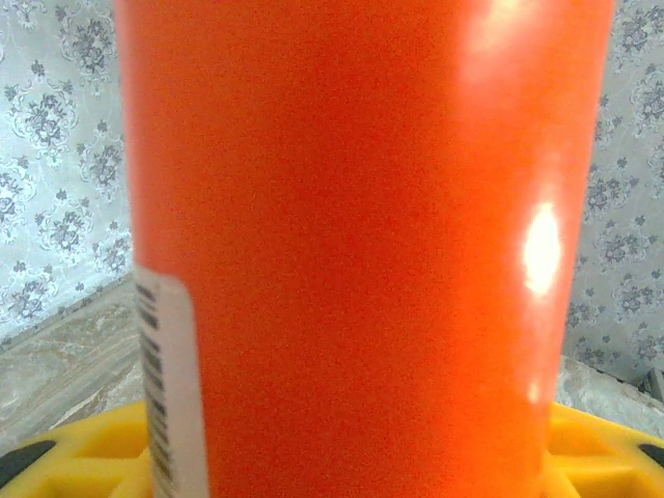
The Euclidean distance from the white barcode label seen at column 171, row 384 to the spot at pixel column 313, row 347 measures 0.7 inches.
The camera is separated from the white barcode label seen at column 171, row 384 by 2.0 inches.
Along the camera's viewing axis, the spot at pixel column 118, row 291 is 21.1 inches out.
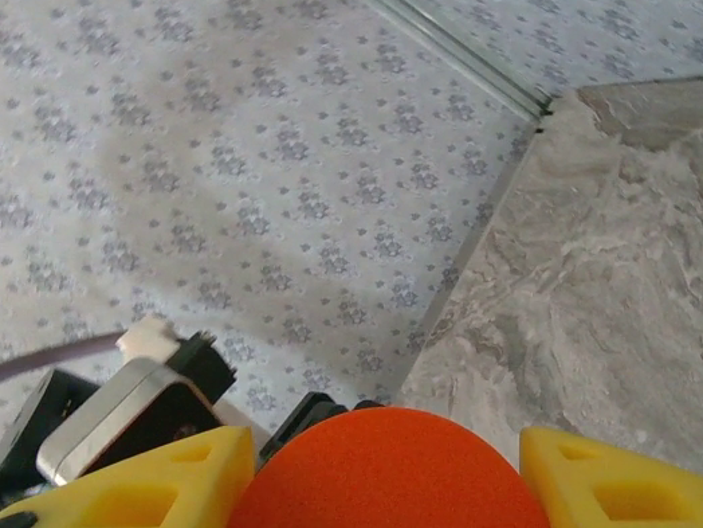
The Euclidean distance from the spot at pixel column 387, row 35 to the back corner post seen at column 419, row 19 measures 1.9 inches.
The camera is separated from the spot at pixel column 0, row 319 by 26.3 inches.
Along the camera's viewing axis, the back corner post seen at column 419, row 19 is 28.0 inches out.
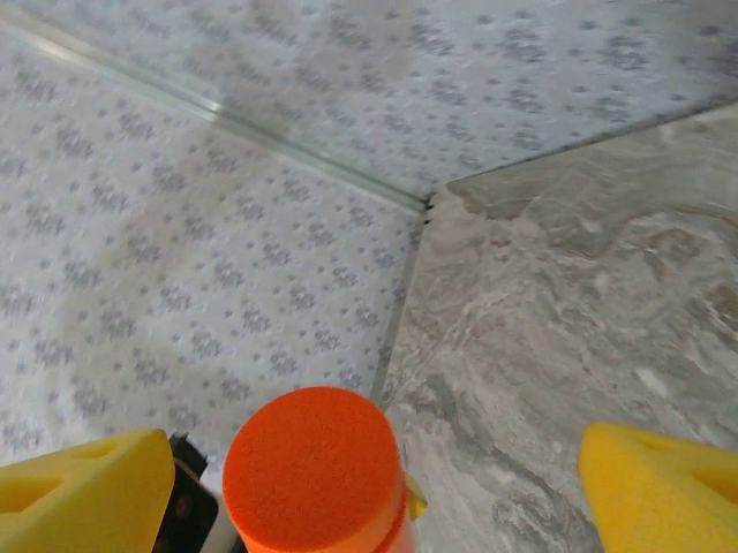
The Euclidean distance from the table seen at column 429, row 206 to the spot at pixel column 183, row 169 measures 17.1 inches.
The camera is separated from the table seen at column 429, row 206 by 33.7 inches.
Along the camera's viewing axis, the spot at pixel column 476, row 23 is 15.9 inches out.
